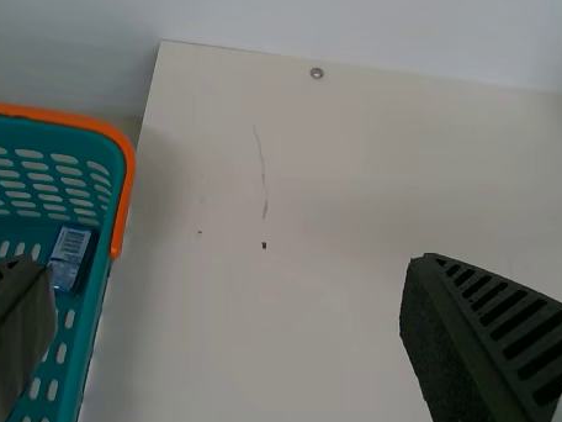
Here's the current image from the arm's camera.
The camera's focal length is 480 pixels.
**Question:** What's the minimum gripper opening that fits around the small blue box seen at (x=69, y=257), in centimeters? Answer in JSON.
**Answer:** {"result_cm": 4}

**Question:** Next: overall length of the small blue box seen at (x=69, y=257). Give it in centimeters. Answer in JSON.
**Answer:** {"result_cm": 7}

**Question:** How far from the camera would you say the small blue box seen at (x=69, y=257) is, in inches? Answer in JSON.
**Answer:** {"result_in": 21}

